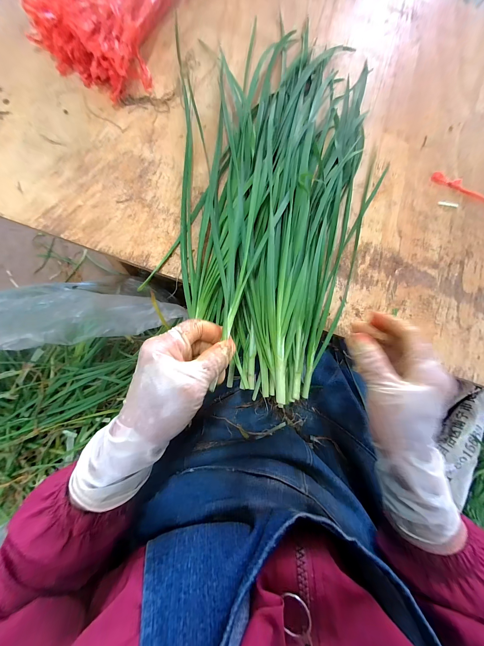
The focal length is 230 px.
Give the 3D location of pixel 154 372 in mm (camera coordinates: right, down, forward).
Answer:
(-61, 35, 160)

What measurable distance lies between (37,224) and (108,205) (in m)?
0.077

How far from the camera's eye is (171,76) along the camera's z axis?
11.48 inches

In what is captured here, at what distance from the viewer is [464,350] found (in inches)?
12.07

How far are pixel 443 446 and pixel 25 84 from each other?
2.779ft

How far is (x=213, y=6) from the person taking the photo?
31.3 centimetres

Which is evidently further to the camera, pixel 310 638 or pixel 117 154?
pixel 117 154

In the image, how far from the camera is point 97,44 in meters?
0.248

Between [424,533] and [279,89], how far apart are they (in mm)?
506

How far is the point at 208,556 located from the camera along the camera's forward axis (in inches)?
6.65

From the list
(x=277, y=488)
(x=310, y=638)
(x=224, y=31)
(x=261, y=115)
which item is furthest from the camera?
(x=224, y=31)

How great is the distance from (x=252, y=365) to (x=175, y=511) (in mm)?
172

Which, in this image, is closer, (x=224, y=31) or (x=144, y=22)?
(x=144, y=22)

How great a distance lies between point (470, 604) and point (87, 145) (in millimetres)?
574

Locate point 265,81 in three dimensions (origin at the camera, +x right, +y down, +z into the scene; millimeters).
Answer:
(31, -312, 297)

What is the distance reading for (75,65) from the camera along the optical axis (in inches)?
10.51

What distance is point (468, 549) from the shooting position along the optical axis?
7.91 inches

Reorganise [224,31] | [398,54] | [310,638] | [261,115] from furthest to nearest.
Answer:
[398,54], [224,31], [261,115], [310,638]

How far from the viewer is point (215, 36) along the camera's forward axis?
0.310 m

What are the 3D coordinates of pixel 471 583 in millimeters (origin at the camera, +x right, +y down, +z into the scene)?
(190, 216, 191)

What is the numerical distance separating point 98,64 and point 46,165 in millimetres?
128

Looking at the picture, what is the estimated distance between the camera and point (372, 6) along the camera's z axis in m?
0.351

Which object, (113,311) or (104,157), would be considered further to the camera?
(113,311)
